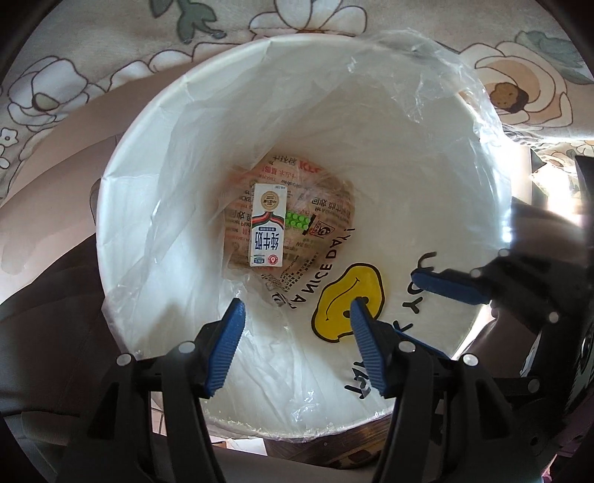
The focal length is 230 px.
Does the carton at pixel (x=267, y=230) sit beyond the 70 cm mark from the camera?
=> No
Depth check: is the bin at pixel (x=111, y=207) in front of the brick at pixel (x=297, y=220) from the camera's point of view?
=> Yes
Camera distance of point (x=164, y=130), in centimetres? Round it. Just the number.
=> 6
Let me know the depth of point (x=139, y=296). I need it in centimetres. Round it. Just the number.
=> 8
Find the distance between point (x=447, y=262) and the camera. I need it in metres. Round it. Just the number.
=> 0.18
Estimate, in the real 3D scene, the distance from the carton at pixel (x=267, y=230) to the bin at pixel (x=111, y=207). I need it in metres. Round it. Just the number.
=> 0.26
